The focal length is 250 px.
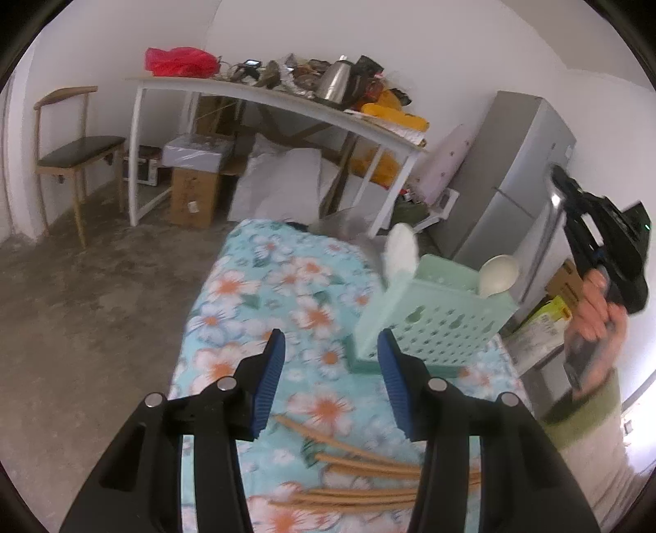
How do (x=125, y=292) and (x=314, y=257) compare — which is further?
(x=125, y=292)

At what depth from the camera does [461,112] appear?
1598 millimetres

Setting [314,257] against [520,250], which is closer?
[314,257]

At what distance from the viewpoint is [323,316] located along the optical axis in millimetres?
325

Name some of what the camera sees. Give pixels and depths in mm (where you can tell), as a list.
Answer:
- red bag (181, 60)
- grey fridge (509, 176): 1357 mm
- white table (283, 103): 663 mm
- steel kettle (337, 81): 737 mm
- wooden chair (70, 152)

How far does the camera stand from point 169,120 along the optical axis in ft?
4.64

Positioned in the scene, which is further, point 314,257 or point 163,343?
point 163,343

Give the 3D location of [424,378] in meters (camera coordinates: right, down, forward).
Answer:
(0.034, 0.037, 0.080)

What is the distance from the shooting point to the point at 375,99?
101.5 cm

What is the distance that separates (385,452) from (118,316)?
0.88m

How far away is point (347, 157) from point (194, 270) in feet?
3.88

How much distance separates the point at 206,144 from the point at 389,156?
1.47m

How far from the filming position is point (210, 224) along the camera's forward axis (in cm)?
113.9

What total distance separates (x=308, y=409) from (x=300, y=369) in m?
0.05

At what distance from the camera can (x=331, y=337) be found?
0.30 m

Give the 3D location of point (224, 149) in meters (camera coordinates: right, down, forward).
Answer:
(-0.471, -0.575, 0.976)

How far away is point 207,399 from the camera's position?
2.61 inches

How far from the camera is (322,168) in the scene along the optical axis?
4.443ft
